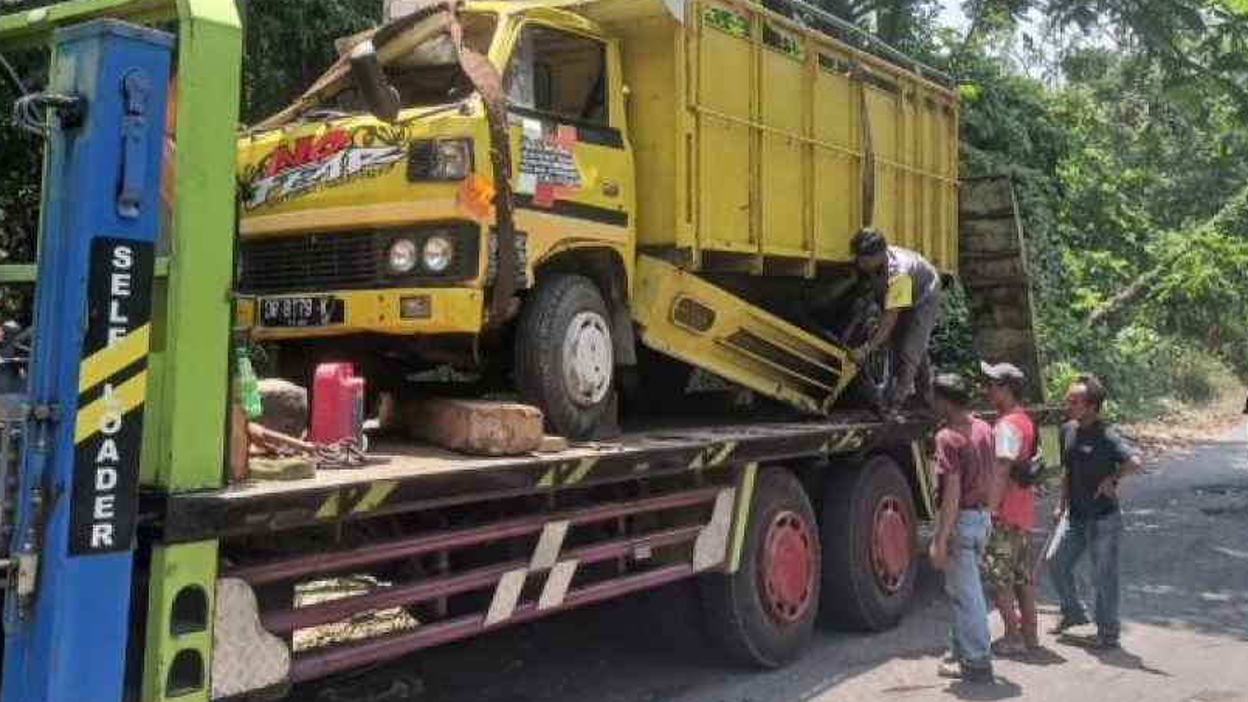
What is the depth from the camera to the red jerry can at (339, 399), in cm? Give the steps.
Edge pixels: (338, 362), (336, 444)
Actual span across the line of sight ≈ 30.5 cm
Span in pixels = sqrt((338 - 336)^2 + (444 - 362)^2) = 82 px
Focal length ≈ 1400 px
Depth = focal length * actual span / span in pixels = 1400 * 30.5 / 82 = 520.7 cm
